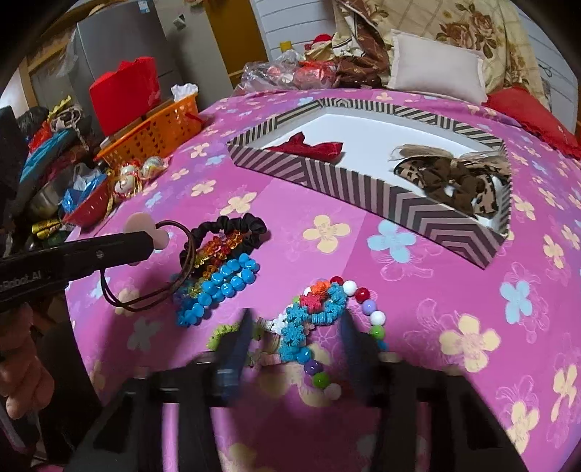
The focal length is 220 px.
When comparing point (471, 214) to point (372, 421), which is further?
point (471, 214)

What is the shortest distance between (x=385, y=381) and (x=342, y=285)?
0.078 metres

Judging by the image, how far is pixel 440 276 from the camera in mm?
132

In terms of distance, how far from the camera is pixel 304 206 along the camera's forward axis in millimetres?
206

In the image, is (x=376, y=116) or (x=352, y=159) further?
(x=376, y=116)

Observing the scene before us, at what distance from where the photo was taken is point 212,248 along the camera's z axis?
180mm

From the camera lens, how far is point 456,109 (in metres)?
0.308

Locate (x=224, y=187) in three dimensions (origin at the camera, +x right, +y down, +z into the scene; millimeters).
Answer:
(-87, -90, 268)

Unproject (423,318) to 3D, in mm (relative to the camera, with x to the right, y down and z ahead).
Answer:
(81, 38, 118)

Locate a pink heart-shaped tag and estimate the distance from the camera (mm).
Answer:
(147, 225), 125 mm

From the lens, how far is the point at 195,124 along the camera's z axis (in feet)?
1.642

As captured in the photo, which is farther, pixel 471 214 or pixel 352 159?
pixel 352 159

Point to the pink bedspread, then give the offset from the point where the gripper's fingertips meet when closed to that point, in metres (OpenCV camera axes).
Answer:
(454,291), offset (0.109, -0.014, -0.007)

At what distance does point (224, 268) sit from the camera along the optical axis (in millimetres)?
163

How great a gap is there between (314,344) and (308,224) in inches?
4.03

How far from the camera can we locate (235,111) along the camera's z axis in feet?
1.869

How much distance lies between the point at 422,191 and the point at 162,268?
0.269 meters

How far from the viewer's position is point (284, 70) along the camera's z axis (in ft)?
2.359

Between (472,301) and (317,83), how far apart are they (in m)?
0.887
